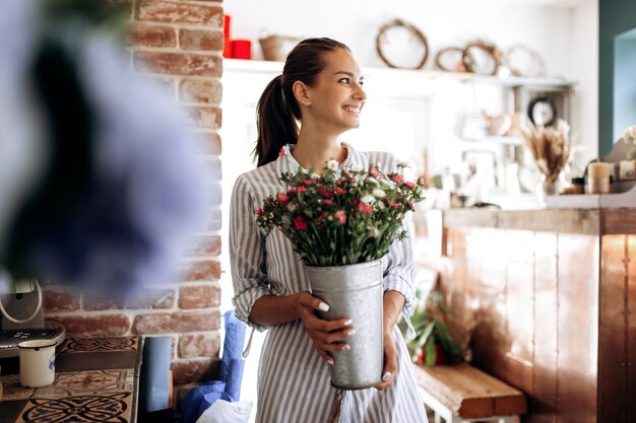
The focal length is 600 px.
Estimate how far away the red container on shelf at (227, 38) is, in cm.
382.2
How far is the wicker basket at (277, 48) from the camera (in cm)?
399.4
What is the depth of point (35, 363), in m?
1.116
